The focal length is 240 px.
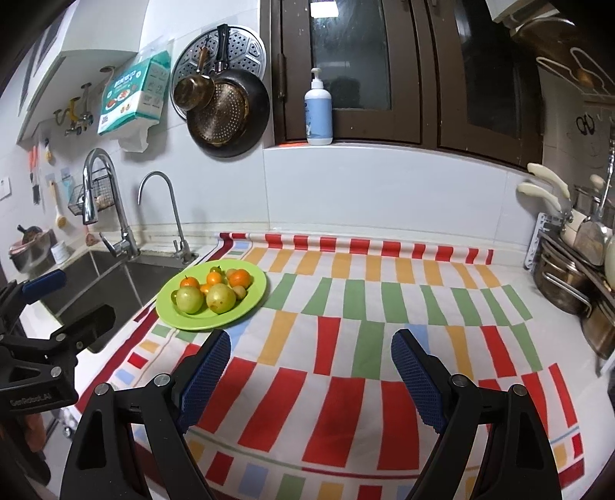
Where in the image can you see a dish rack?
(534, 242)

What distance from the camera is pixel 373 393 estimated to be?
24.5 cm

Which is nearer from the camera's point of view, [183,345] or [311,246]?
[183,345]

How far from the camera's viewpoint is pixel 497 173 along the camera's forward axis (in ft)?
1.293

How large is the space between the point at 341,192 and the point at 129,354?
53.1cm

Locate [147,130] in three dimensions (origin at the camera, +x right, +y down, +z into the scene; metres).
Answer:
(-0.497, -0.410, 0.508)

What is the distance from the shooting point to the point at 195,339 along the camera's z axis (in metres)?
0.322

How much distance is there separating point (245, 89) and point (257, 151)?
157mm

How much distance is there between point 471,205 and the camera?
452 mm

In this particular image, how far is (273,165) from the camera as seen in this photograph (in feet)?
1.684

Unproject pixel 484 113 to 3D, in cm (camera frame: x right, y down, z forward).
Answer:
(43.7, -38.1, 38.1)

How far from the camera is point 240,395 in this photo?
24.6 cm

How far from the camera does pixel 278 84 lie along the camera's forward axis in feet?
1.485

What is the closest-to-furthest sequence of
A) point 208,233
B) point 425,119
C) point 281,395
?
point 281,395 < point 425,119 < point 208,233

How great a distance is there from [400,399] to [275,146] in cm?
56.2

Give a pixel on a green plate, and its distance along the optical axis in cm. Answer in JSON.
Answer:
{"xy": [168, 312], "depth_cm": 35.7}

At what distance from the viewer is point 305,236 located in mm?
559

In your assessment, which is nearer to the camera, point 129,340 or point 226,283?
point 129,340

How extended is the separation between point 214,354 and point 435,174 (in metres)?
0.529
